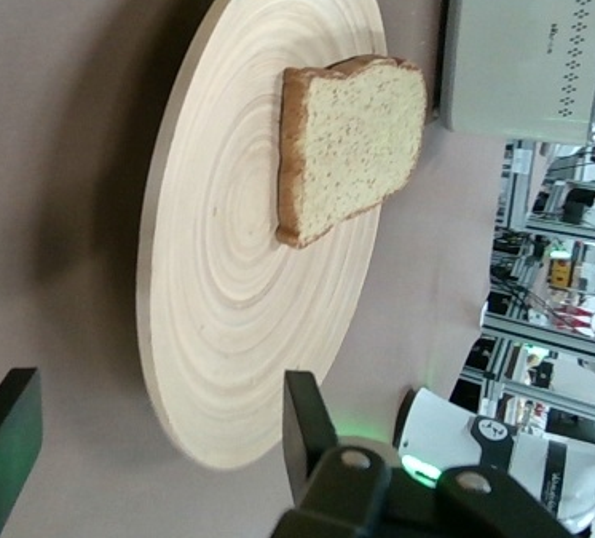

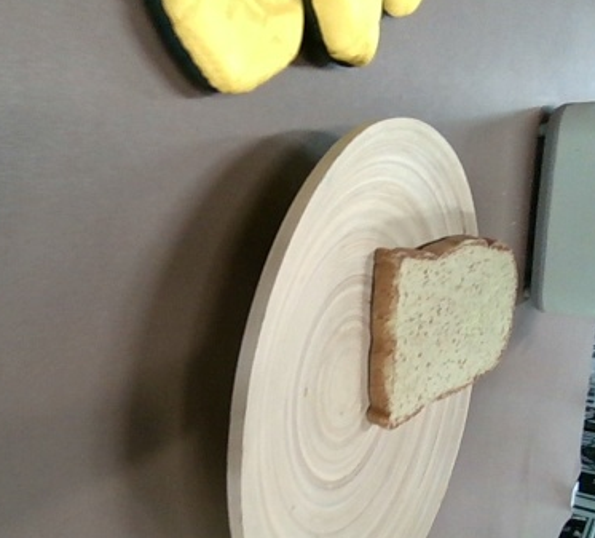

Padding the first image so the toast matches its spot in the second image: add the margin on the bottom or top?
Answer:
top
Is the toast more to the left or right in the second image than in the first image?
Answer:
right
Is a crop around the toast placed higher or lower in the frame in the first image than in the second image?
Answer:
higher
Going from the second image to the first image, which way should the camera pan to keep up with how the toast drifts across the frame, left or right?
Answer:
left
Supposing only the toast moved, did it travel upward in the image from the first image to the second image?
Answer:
no
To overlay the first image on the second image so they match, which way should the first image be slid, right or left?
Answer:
right
